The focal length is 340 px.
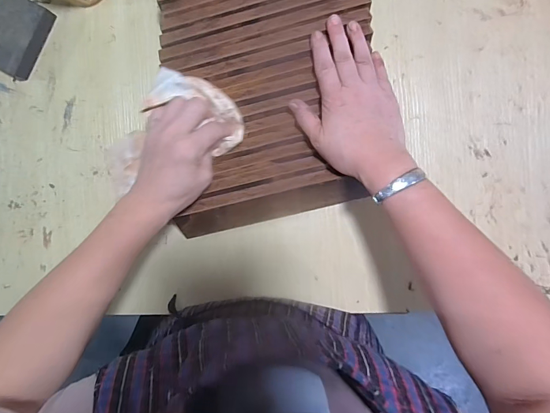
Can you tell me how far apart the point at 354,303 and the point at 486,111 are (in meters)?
0.29

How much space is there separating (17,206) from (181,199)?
28.4cm

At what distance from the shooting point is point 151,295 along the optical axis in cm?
46.9

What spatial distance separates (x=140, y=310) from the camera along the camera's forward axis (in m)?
0.47

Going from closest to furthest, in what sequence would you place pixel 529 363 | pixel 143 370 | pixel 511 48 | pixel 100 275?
pixel 143 370
pixel 529 363
pixel 100 275
pixel 511 48

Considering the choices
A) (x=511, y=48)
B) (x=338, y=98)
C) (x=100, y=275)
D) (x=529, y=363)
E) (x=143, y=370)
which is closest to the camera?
(x=143, y=370)

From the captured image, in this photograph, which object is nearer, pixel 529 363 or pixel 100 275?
pixel 529 363

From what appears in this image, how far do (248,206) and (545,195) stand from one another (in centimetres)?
36.5

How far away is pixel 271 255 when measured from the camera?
18.29 inches

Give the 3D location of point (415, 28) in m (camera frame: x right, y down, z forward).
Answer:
(0.174, -0.226, 0.438)

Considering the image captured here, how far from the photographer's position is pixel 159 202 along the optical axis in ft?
1.06

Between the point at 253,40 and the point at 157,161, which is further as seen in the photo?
the point at 253,40

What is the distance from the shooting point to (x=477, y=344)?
0.975ft

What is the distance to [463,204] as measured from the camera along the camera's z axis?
1.511ft

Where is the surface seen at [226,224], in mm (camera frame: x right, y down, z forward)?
(-65, 22, 437)

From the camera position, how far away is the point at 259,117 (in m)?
0.39

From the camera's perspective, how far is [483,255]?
31.0cm

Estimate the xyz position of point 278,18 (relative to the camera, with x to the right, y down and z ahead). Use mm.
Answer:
(3, -213, 372)

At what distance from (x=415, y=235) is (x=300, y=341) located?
0.14 m

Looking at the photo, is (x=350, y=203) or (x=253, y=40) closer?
(x=253, y=40)

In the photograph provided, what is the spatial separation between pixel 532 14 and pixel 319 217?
0.36 m

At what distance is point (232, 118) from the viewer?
37.4cm

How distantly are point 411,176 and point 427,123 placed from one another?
14.6 cm
